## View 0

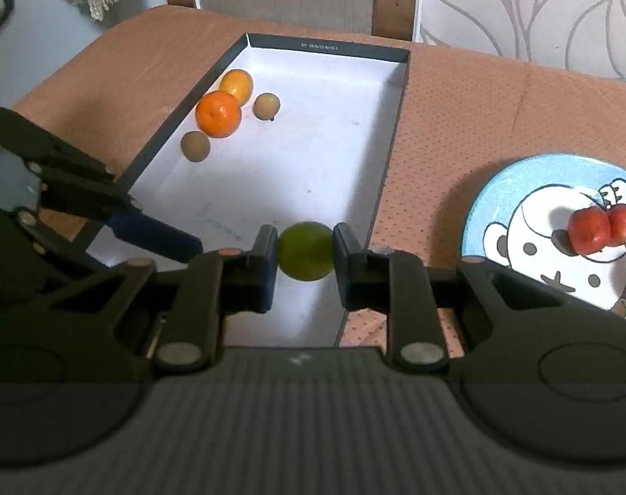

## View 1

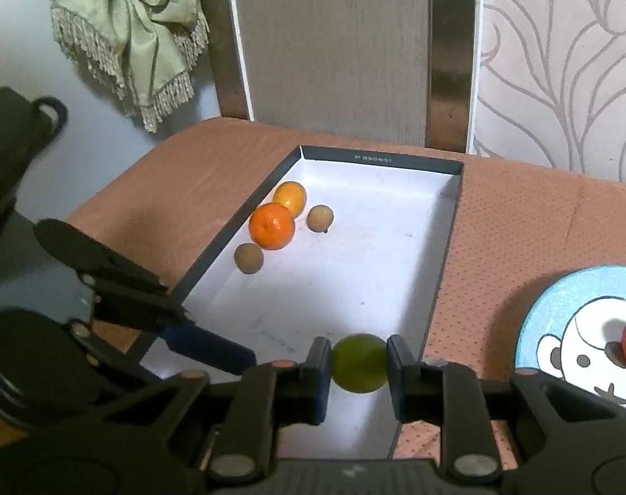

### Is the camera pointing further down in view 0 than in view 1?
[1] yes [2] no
[1]

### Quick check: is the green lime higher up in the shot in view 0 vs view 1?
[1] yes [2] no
[1]

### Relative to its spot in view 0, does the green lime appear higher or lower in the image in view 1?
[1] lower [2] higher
[1]

